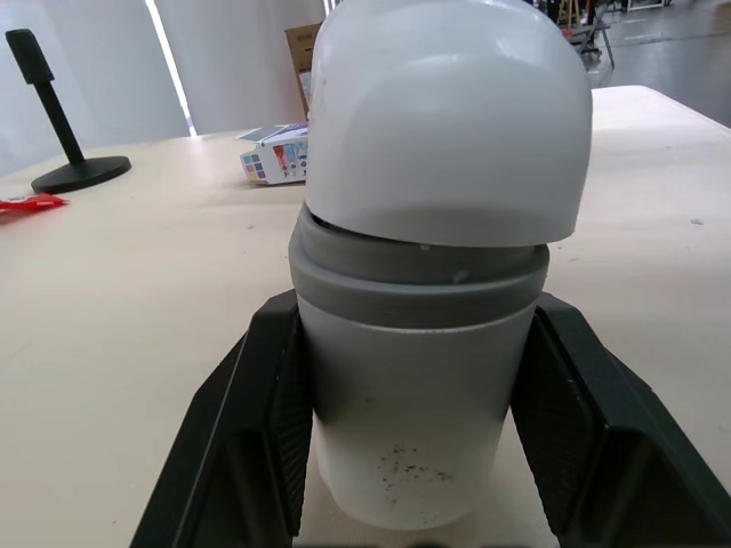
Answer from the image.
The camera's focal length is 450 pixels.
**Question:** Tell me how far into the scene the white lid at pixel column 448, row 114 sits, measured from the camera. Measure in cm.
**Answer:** It's roughly 5.6 cm from the lens.

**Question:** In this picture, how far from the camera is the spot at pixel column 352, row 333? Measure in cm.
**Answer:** About 6.7 cm.

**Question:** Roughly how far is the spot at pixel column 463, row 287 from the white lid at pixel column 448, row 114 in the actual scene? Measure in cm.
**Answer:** About 2.3 cm apart.

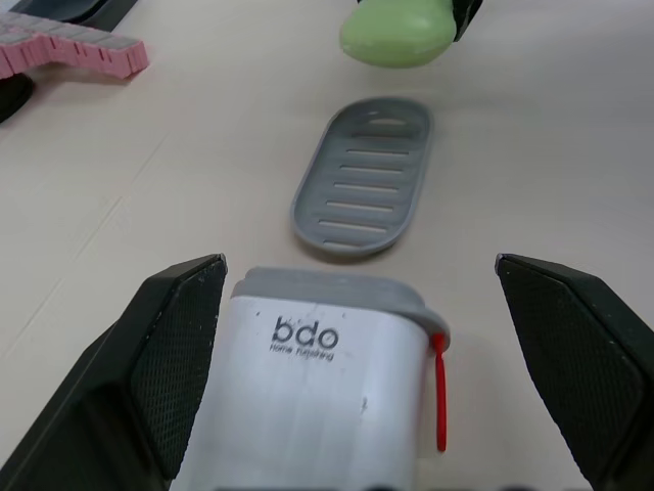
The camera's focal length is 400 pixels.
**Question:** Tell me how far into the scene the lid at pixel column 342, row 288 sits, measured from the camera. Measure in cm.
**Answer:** It's roughly 12.4 cm from the lens.

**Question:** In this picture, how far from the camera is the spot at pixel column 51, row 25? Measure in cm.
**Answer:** About 28.6 cm.

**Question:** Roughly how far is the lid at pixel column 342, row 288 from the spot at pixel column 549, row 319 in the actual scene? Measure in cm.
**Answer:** About 5.9 cm apart.

